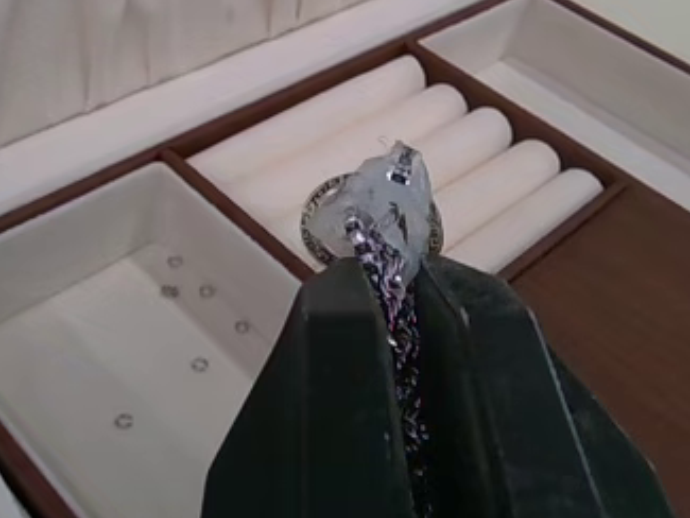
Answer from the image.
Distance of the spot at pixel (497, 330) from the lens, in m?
0.076 m

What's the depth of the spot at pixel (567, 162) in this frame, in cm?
21.3 cm

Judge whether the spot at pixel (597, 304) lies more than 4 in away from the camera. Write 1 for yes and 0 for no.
1

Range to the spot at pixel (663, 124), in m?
0.261 m

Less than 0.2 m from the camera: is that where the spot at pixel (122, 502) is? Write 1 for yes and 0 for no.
1

